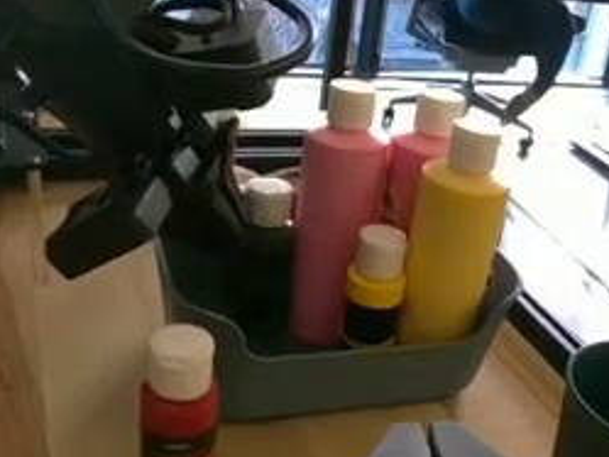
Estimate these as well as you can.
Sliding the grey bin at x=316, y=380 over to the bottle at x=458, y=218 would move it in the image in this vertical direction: up.
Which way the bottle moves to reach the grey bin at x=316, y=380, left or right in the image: left.
